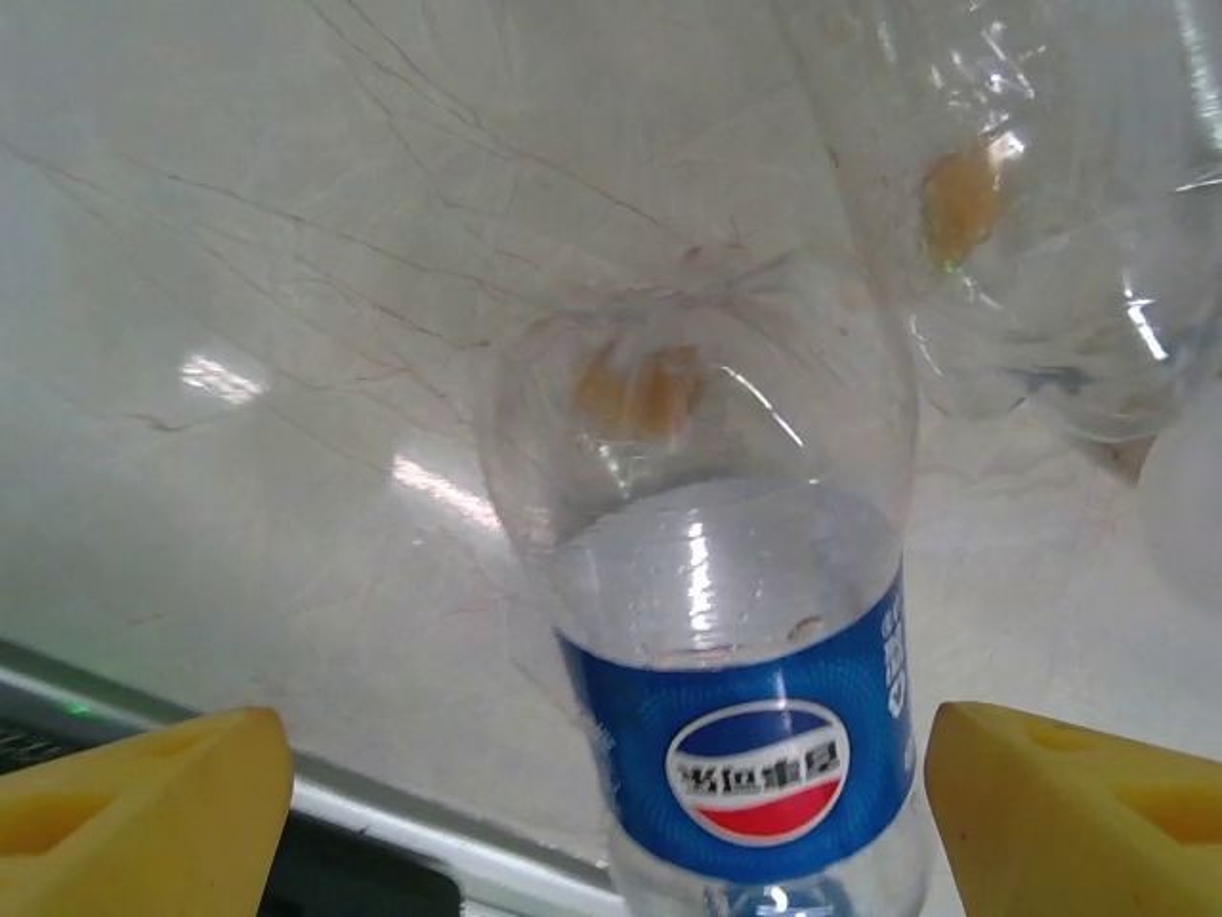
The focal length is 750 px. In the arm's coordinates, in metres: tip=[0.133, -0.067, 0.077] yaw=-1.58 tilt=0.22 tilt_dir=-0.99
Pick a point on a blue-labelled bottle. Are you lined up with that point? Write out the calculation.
Blue-labelled bottle: at (755, 767)
Where the gripper would land: (589, 686)
Offset right in the image: about 0.022 m
Offset up in the image: about -0.011 m
Image right, in the arm's axes = (cos(yaw), sin(yaw)) = (cos(-1.58), sin(-1.58)) = (-0.009, -1.000)
Image up, in the arm's axes = (-sin(yaw), cos(yaw)) = (1.000, -0.009)
Move = offset right * image right + offset up * image up = 0.022 * (-0.009, -1.000) + (-0.011) * (1.000, -0.009) = (-0.011, -0.022) m
Target = tip + move = (0.133, -0.067) + (-0.011, -0.022) = (0.122, -0.089) m
Distance to move = sqrt((-0.011)^2 + (-0.022)^2) = 0.025 m
Lined up (within 0.02 m)? 0.025 >= 0.02, so no
